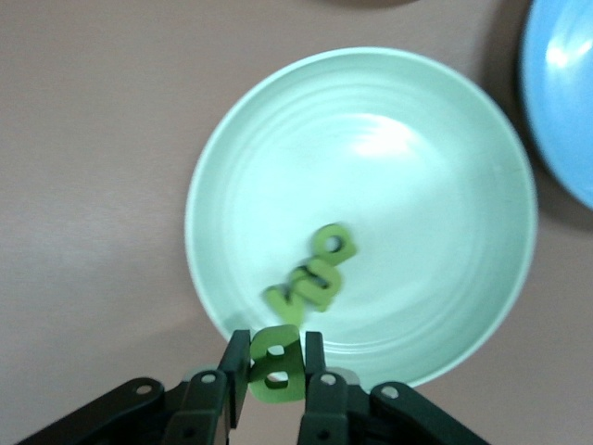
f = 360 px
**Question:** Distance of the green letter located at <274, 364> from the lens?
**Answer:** Approx. 14.5 centimetres

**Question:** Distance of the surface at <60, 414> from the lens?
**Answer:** Approx. 23.4 centimetres

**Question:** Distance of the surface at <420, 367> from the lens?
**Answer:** Approx. 22.1 centimetres

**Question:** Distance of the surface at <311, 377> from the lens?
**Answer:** Approx. 12.2 centimetres

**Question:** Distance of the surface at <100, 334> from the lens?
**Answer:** Approx. 22.8 centimetres

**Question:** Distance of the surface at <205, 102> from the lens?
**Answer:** Approx. 21.3 centimetres

